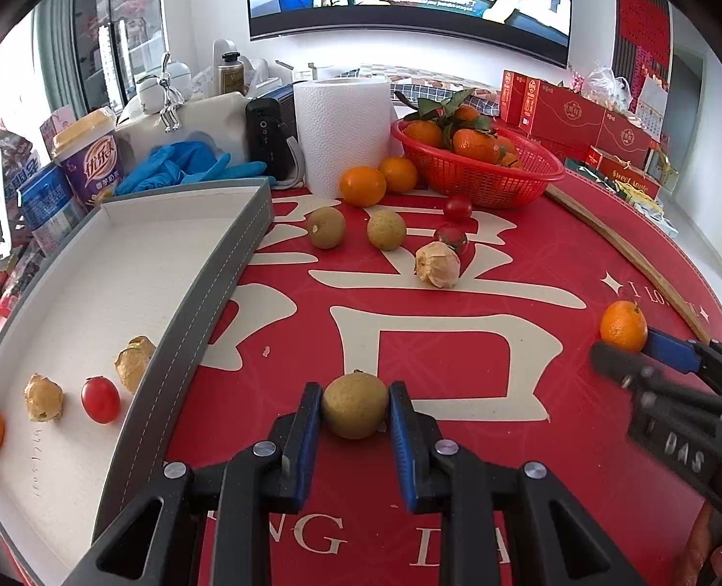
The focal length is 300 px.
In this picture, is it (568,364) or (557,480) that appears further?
(568,364)

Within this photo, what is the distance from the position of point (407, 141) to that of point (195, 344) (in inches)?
8.18

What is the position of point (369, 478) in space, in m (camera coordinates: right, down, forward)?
(0.004, 0.072, 0.100)

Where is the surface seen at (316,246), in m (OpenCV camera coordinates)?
(-0.030, -0.031, 0.198)

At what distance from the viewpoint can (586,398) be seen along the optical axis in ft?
0.390

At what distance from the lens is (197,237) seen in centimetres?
20.6

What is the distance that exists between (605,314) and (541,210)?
0.147 meters

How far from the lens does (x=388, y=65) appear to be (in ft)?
4.395

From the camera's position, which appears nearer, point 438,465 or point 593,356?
point 438,465

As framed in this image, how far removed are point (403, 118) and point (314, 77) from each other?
1543mm

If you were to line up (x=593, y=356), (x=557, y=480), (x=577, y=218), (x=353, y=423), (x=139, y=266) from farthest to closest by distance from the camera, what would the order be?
1. (x=577, y=218)
2. (x=139, y=266)
3. (x=593, y=356)
4. (x=353, y=423)
5. (x=557, y=480)

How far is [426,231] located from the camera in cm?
21.1

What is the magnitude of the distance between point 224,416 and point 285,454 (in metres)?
0.062

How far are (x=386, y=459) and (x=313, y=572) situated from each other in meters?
0.056

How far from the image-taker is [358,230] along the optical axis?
0.689ft

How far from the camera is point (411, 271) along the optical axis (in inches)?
7.15

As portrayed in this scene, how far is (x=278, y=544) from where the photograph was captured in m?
0.080

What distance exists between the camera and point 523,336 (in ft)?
0.484

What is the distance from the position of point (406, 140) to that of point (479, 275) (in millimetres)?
124

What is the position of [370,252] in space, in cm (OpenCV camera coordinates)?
(0.6, -2.6, 19.3)

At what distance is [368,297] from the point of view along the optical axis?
0.166 meters

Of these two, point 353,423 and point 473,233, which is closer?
point 353,423

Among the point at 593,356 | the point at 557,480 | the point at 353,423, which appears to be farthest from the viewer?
the point at 593,356
